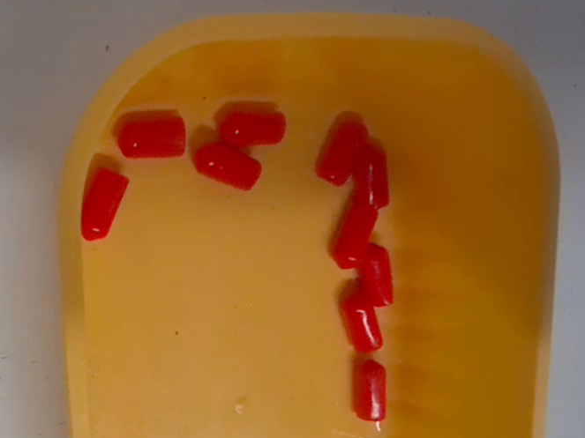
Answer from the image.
the depth at pixel 342,398? Tell me briefly.
Approximately 264 millimeters.
How far into the scene is pixel 127,307, counting from the camera? Tell me briefly.
It's roughly 210 millimeters from the lens.
is pixel 295,258 further away than 140 millimeters from cam
Yes.
Give the depth of pixel 526,412 relative to the camera. Tell me briefly.
238 millimeters or so.
How far is pixel 498,270 from where the picture was taken? Tell me briefly.
It's about 245 millimeters away.
